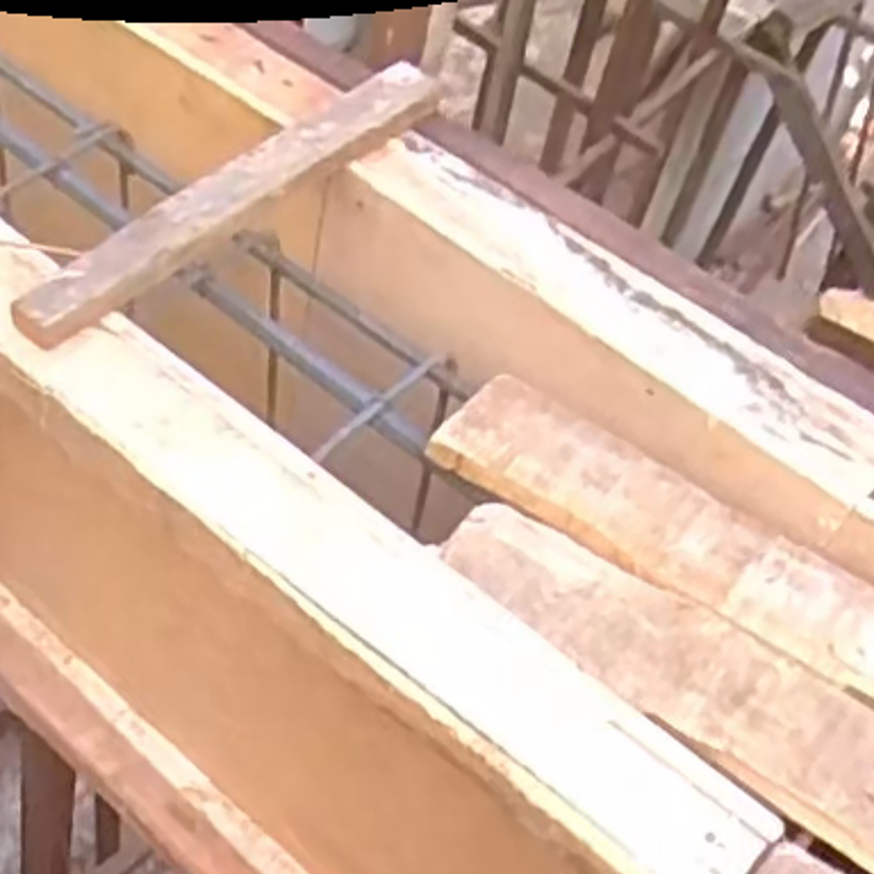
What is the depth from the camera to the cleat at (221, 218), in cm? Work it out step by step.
Edge pixels: (22, 334), (427, 74)
Real size across the view ≈ 29.4 cm
Size in the image = √((427 − 22)² + (334 − 74)²) = 481 px
Focal length ≈ 1310 px
Depth = focal length × real size ÷ size in the image = 1310 × 29.4 ÷ 481 = 80.1 cm
